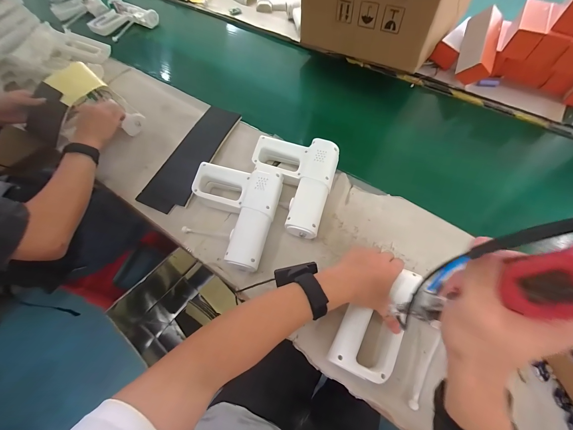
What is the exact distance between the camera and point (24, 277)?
0.60 m

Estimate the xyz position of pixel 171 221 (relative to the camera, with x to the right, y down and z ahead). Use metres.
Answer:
(-0.251, 0.014, 0.544)

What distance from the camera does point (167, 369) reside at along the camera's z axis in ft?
0.91

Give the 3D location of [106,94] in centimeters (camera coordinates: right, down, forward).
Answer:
(-53.5, -35.8, 73.9)

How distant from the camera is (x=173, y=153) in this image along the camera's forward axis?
62.3 centimetres

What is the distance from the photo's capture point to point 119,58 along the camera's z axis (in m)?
0.97

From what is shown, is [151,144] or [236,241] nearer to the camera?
[236,241]

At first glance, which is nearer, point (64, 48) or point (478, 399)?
point (478, 399)

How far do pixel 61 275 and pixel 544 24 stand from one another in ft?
4.57

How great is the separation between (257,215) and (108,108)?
0.43 meters

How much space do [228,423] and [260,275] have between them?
0.943ft

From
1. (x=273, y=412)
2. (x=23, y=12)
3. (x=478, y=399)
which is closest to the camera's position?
(x=478, y=399)

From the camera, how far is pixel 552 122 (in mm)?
609

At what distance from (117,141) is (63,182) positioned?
20.8cm

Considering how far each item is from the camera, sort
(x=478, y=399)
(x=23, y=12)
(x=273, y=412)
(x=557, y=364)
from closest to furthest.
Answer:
1. (x=478, y=399)
2. (x=557, y=364)
3. (x=273, y=412)
4. (x=23, y=12)

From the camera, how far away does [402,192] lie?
0.82 metres

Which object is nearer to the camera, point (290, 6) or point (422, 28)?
point (422, 28)

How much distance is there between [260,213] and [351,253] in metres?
0.19

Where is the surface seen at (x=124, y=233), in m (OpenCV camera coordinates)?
(-0.498, 0.058, 0.767)

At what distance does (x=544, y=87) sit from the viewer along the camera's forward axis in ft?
2.16

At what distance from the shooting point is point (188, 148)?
634mm

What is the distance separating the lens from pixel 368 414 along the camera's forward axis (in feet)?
1.75

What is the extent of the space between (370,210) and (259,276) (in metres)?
0.27
